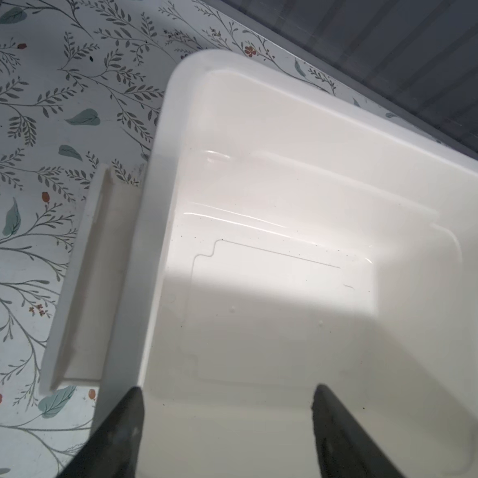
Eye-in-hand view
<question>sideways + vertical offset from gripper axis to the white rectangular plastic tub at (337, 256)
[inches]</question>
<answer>5.7 in right and 3.2 in down</answer>
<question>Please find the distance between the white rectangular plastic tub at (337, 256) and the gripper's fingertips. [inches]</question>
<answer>about 11.7 in</answer>
